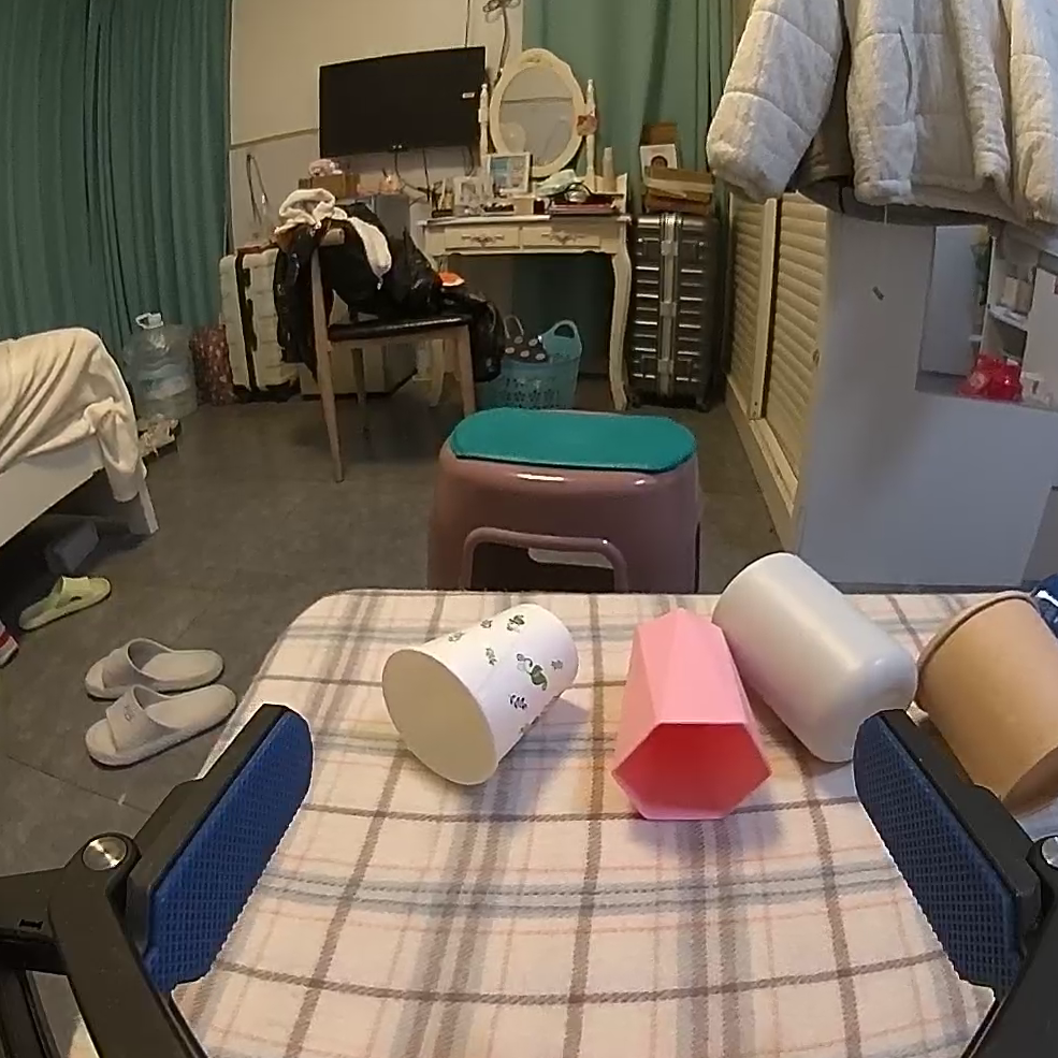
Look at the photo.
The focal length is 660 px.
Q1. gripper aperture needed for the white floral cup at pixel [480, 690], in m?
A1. Somewhere near 0.060 metres.

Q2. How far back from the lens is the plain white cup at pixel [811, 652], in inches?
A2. Somewhere near 11.7 inches.

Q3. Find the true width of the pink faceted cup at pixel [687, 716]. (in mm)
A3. Close to 59 millimetres.

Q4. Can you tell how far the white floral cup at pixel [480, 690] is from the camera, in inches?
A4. 10.8 inches.

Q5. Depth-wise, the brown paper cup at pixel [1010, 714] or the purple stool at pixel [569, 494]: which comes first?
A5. The brown paper cup is closer.

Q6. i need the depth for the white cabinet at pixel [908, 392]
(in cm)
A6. Somewhere near 114.3 centimetres.

